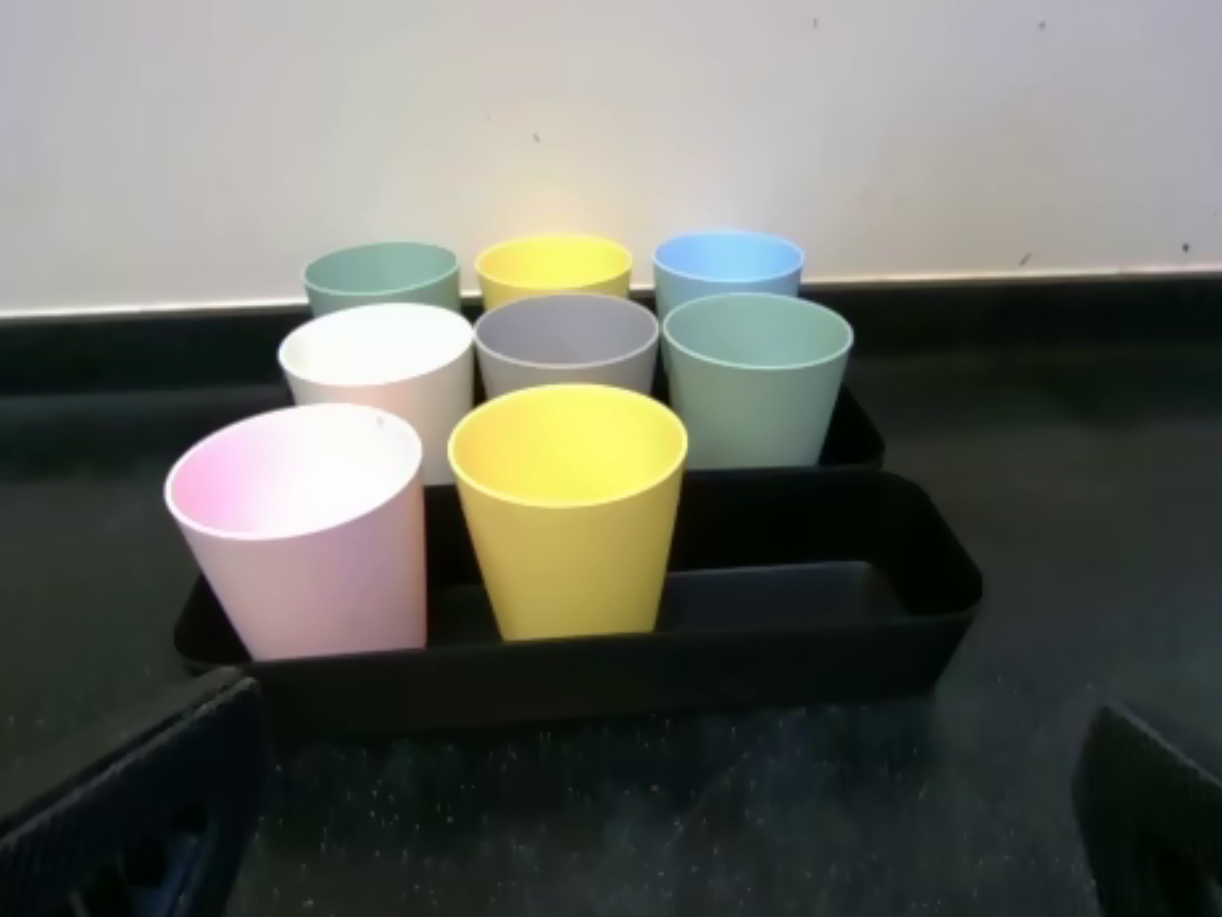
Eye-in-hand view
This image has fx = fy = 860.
[request] Going by the image alone, is the pink cup @ 296,486 on the right or the left of the yellow cup @ 567,451?
[reply] Left.
[request] When the mint cup @ 754,343 is moved to the black tray @ 823,591, is the motion up or down in the image?
[reply] Down.
[request] Which horizontal direction in the frame leads the mint cup @ 754,343 to the pink cup @ 296,486?
[reply] Left.
[request] In terms of width, is the pink cup @ 296,486 smaller than 30mm? (Y/N)
[reply] N.
[request] Compared to the black tray @ 823,591, does the pink cup @ 296,486 lie to the left or the right in this wrist-camera image?
[reply] Left.
[request] Is the width of the yellow cup @ 567,451 over 28mm? (Y/N)
[reply] Y.
